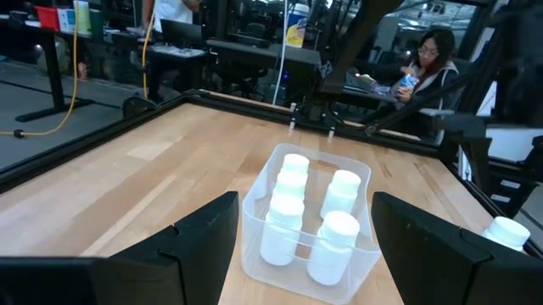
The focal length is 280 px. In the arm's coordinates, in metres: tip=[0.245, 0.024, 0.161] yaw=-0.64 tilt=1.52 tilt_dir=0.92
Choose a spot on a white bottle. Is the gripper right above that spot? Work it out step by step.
White bottle: pixel (331, 254)
Going straight down, the gripper lands: below the picture
Offset right in the picture ≈ 0.064 m
Offset up in the picture ≈ 0.098 m
Picture right, in the arm's axes = (cos(yaw), sin(yaw)) = (cos(-0.64), sin(-0.64)) = (0.802, -0.597)
Picture up, in the arm's axes = (-sin(yaw), cos(yaw)) = (0.597, 0.802)
Move = offset right × picture right + offset up × picture up = 0.064 × (0.802, -0.597) + 0.098 × (0.597, 0.802) = (0.110, 0.040) m
Goal = tip + move = (0.245, 0.024) + (0.110, 0.040) = (0.355, 0.064) m
Length of the move = √(0.110² + 0.040²) = 0.117 m
Lined up (within 0.02 m)? 0.117 ≥ 0.02, so no
